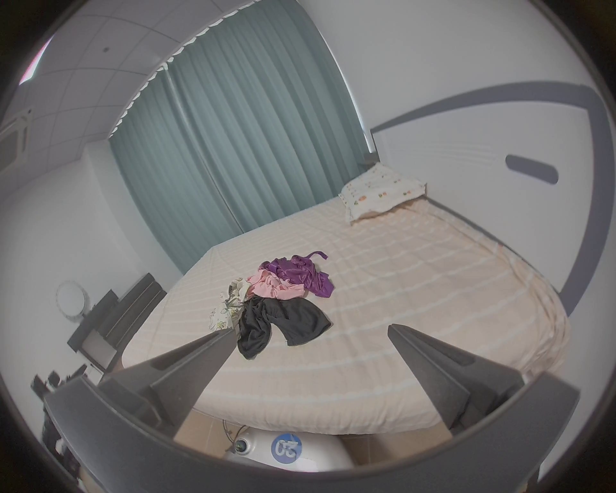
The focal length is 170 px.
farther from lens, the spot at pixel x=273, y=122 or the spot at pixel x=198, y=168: The spot at pixel x=198, y=168
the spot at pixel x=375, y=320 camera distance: 0.4 m
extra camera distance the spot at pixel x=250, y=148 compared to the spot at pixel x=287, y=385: 1.2 m
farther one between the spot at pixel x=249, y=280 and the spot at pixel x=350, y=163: The spot at pixel x=350, y=163
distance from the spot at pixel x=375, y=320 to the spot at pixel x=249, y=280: 0.5 m
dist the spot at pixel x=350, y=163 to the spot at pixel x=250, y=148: 1.1 m
